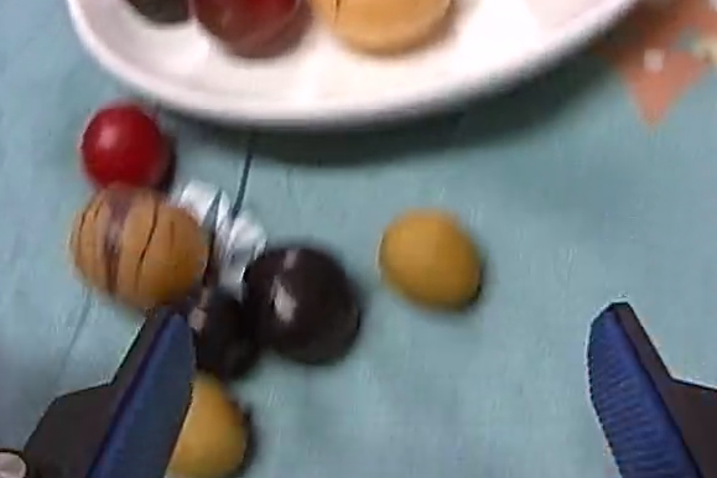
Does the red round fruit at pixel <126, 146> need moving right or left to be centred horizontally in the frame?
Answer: right
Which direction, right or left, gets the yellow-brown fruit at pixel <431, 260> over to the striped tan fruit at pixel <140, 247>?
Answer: left
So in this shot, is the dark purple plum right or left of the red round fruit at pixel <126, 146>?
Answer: right
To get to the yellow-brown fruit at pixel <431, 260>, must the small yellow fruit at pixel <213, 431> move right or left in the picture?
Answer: right
